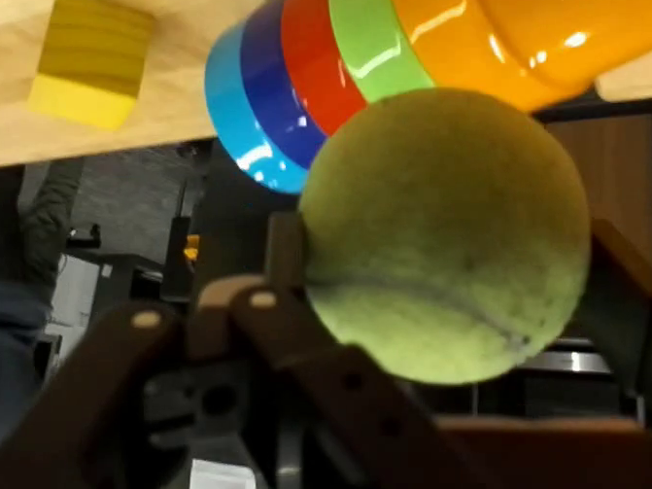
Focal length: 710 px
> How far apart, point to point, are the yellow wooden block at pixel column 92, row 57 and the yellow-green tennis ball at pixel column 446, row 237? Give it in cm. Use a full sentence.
From the yellow wooden block at pixel column 92, row 57 to the yellow-green tennis ball at pixel column 446, row 237 it is 27.5 cm.
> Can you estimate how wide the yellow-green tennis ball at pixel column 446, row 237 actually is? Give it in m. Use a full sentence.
In reality, the yellow-green tennis ball at pixel column 446, row 237 is 0.056 m wide.
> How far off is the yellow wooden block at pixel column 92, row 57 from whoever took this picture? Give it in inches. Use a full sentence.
The depth of the yellow wooden block at pixel column 92, row 57 is 14.2 in.
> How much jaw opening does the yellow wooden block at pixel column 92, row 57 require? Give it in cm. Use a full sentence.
The real width of the yellow wooden block at pixel column 92, row 57 is roughly 5.0 cm.
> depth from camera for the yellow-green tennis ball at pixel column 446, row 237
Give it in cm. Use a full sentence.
The depth of the yellow-green tennis ball at pixel column 446, row 237 is 13.1 cm.
